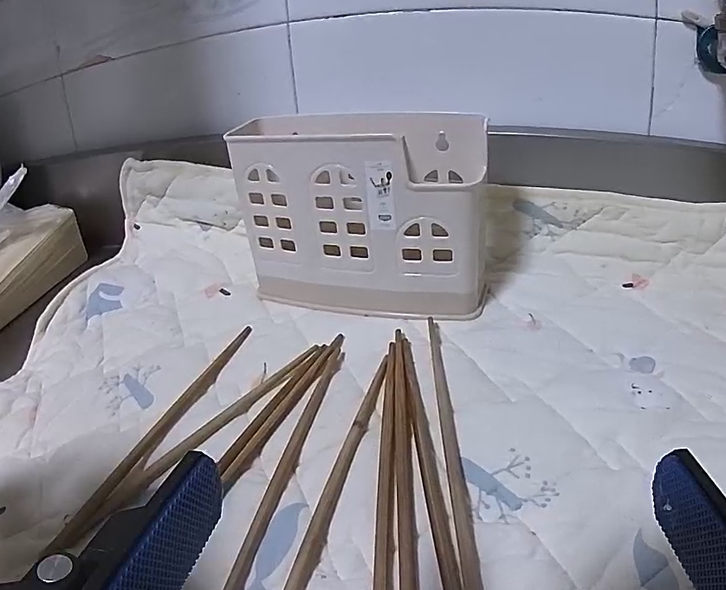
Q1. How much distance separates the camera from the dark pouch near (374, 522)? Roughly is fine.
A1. There isn't a dark pouch in this view.

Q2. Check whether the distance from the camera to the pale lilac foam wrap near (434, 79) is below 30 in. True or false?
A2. I'd need a view that shows the pale lilac foam wrap, and this one doesn't.

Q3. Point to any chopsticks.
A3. (400, 497)

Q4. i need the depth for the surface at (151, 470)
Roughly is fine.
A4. 12 in

